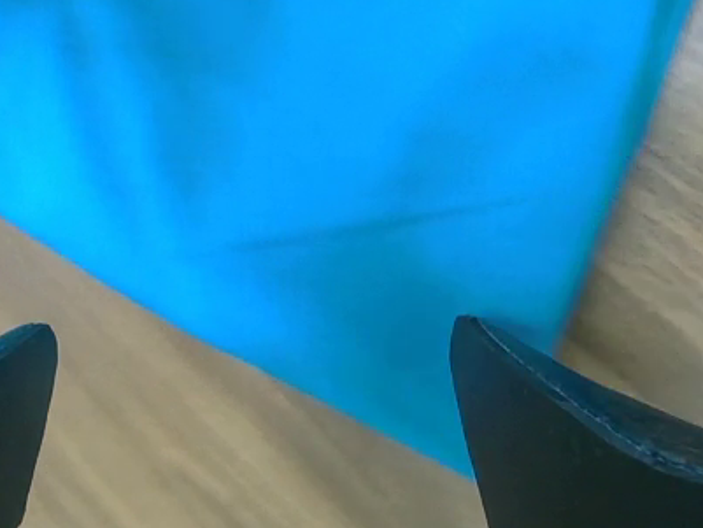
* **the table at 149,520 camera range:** 25 cm
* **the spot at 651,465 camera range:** 8 cm
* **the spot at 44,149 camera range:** 22 cm
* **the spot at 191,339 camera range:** 22 cm
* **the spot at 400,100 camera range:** 16 cm
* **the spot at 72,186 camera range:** 22 cm
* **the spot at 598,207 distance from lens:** 15 cm
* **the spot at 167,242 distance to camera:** 20 cm
